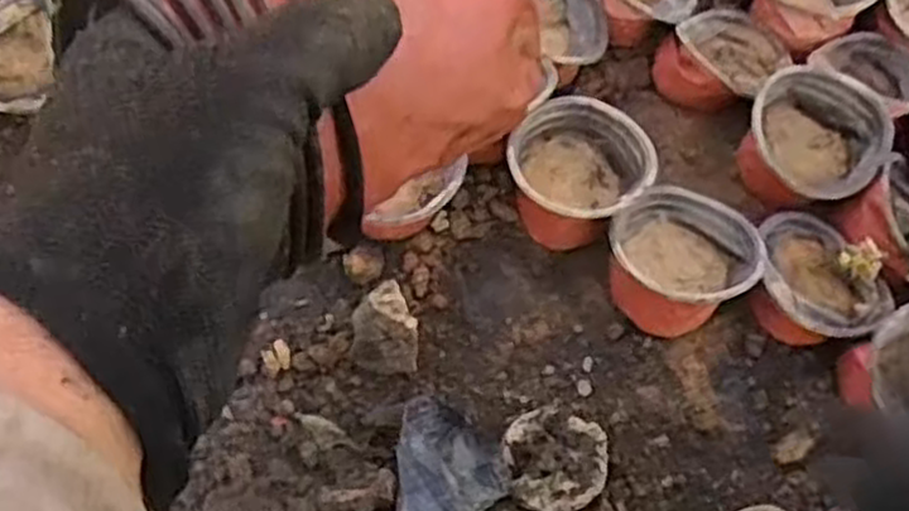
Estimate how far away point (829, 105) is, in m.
0.653
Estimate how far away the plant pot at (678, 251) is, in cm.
64.3
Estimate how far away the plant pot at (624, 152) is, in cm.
66.3
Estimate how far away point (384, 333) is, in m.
0.594
